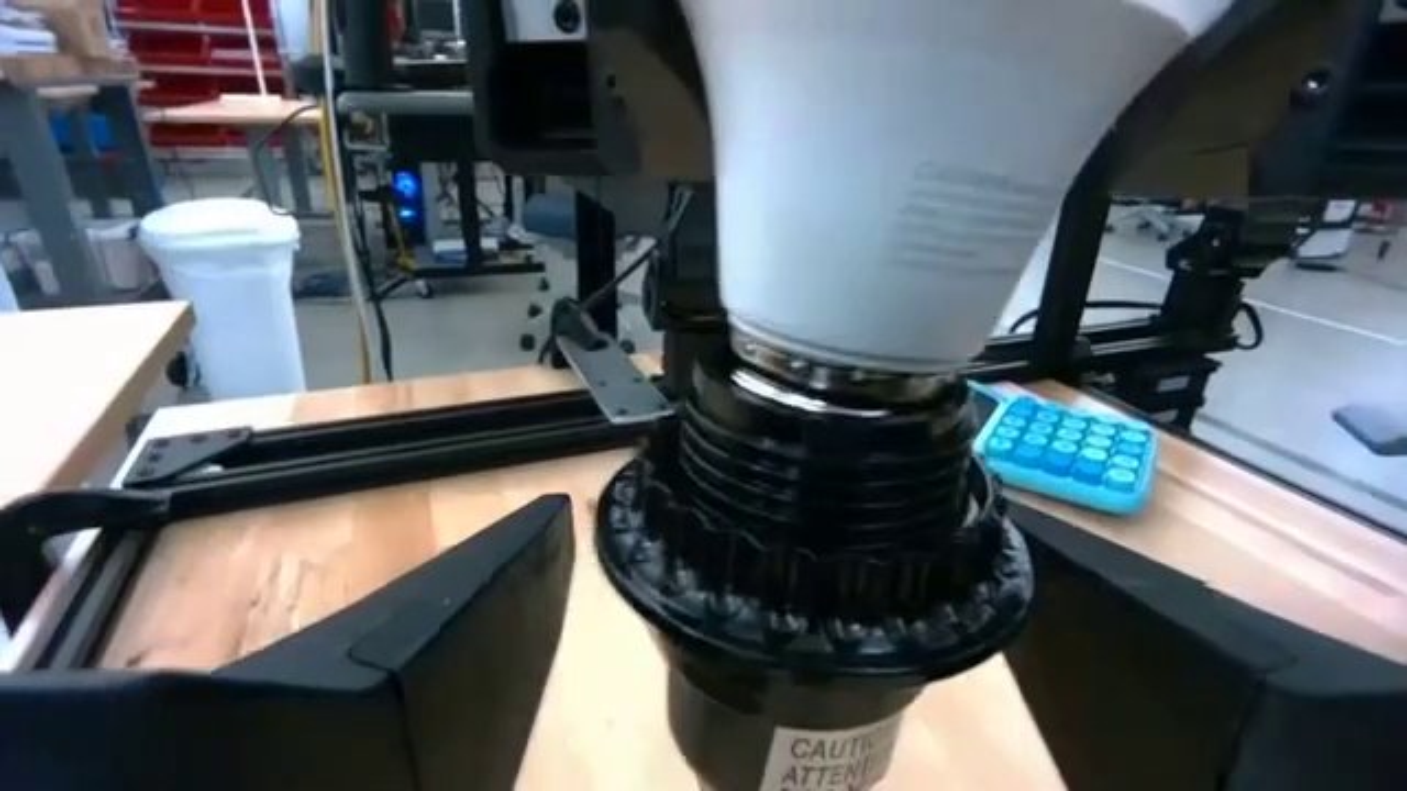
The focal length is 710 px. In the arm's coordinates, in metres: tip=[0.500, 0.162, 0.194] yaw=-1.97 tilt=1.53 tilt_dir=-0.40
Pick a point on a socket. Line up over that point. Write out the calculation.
Socket: at (825, 506)
Where the gripper would land: below the image
Error right in the image ≈ 0.001 m
Error up in the image ≈ -0.034 m, after correcting for the viewing angle (in raw pixels, the point is above the landing spot)
Image right, in the arm's axes = (cos(yaw), sin(yaw)) = (cos(-1.97), sin(-1.97)) = (-0.389, -0.921)
Image up, in the arm's axes = (-sin(yaw), cos(yaw)) = (0.921, -0.389)
Move = error right × image right + error up × image up = 0.001 × (-0.389, -0.921) + (-0.034) × (0.921, -0.389) = (-0.032, 0.012) m
Goal = tip + move = (0.500, 0.162) + (-0.032, 0.012) = (0.468, 0.174) m
Length of the move = √((-0.032)² + 0.012²) = 0.034 m
Lined up before the move (within 0.02 m)? 0.034 ≥ 0.02, so no
